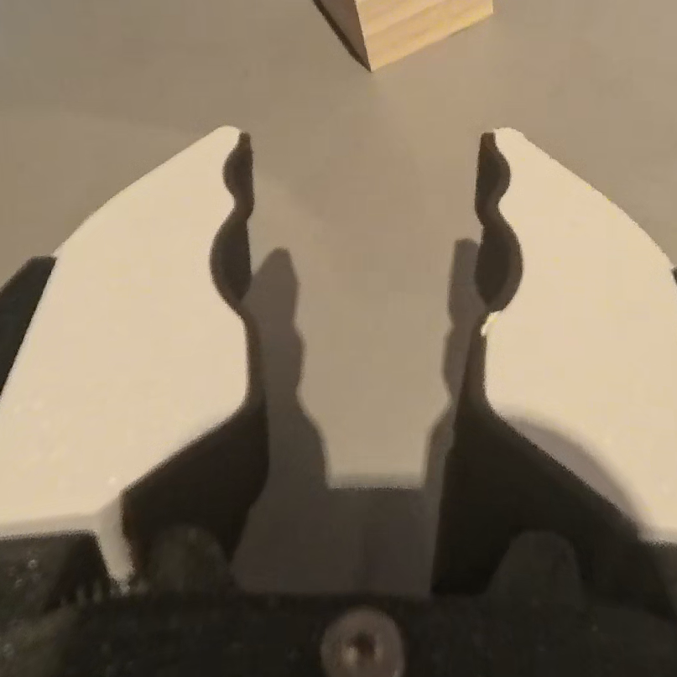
camera distance difference point (447, 110) vs point (456, 585) (centimetres) = 5
line length point (141, 93) to point (456, 585) (centimetres) = 19
depth of point (458, 491) (centimetres) = 17
point (141, 93) distance from lens (centimetres) = 25
farther object (point (437, 216) | point (523, 351)) = point (437, 216)
direct distance point (447, 110)–point (523, 351) (centimetres) = 16
point (674, 18) depth (from camera) (centimetres) = 21
d(point (458, 491), point (674, 18)) (centimetres) = 17
